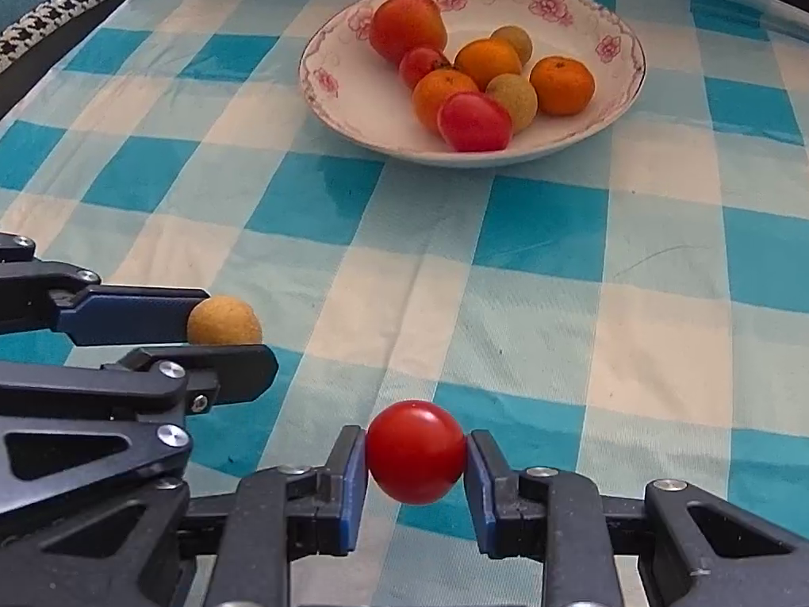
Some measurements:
The tan fruit at column 223, row 317 gets reached by a sideways scan starting at the image centre if the scan goes which way, left or right? Left
Would turning the camera to the right make the tan fruit at column 223, row 317 drift toward the edge of the frame? Yes
In 'the small red tomato at column 474, row 121 is ___ the camera than the red cherry tomato at column 416, row 450', which phrase, closer to or farther from, would make the sentence wrong? Closer to
